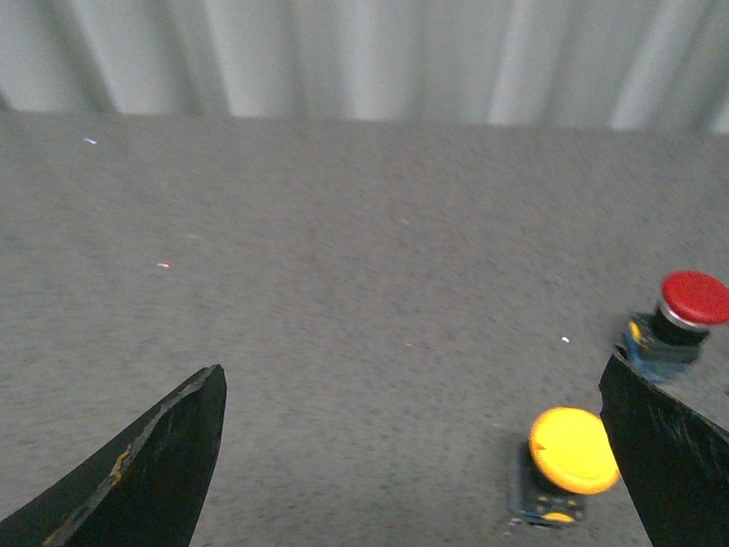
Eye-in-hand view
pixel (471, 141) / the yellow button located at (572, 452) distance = 16.1 inches.
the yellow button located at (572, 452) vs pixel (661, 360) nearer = The yellow button located at (572, 452).
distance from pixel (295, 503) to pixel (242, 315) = 5.8 inches.
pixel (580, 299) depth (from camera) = 13.9 inches.
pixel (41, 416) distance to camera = 11.6 inches.
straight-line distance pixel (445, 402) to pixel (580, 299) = 5.7 inches.
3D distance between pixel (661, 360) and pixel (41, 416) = 15.4 inches.
